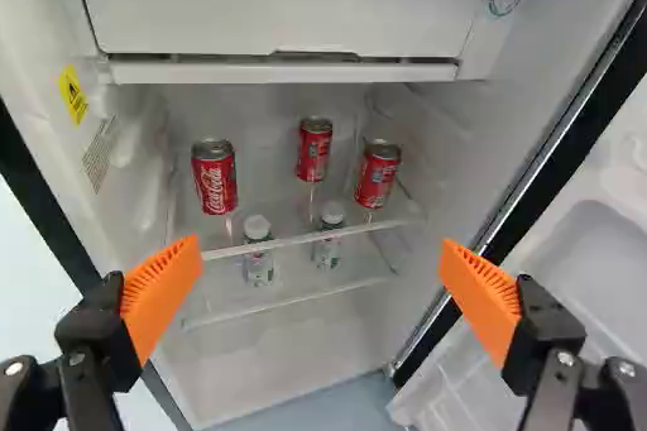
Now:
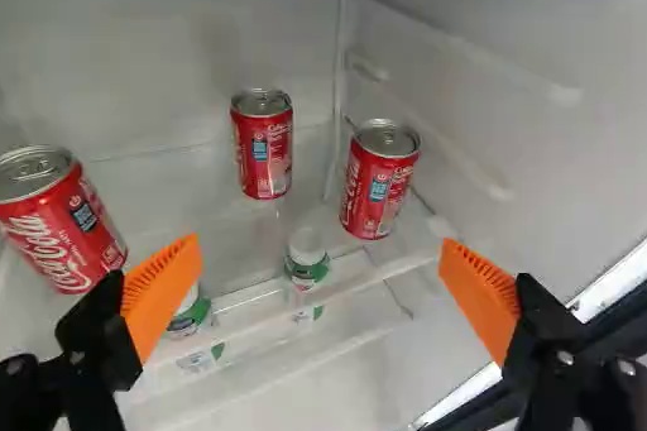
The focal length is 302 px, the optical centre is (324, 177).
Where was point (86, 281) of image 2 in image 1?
[223, 208]
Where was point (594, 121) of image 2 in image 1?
[476, 147]
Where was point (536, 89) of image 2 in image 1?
[456, 130]
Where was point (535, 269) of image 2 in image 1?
[457, 225]
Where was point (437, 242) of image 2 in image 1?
[409, 213]
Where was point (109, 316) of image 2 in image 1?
on the gripper
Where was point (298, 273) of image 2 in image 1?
[326, 229]
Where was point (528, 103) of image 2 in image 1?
[453, 136]
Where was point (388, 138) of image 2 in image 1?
[384, 149]
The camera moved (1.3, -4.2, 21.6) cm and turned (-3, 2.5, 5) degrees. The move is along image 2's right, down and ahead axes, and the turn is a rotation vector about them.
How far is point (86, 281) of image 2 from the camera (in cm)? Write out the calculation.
Match in image 1: (223, 208)
Lens distortion: small
Without the rotation = (223, 208) rotated by (3, -2.5, -5) degrees = (211, 202)
Shift in x = 211 − 86 = 125 px
Pixels from centre = 211 − 324 = -113 px
Depth = (focal length × move right − pixels from centre × move ahead) / shift = (302 × 1.3 − (-113) × 21.6) / 125 = (392.6 − (-2440.8)) / 125 = 2833.4 / 125 = 22.7 cm
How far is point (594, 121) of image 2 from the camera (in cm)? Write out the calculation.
Match in image 1: (476, 147)
Lens distortion: small
Without the rotation = (476, 147) rotated by (3, -2.5, -5) degrees = (457, 119)
Shift in x = 457 − 594 = -137 px
Pixels from centre = 457 − 324 = 133 px
Depth = (focal length × move right − pixels from centre × move ahead) / shift = (302 × 1.3 − 133 × 21.6) / (-137) = (392.6 − 2872.8) / (-137) = -2480.2 / (-137) = 18.1 cm
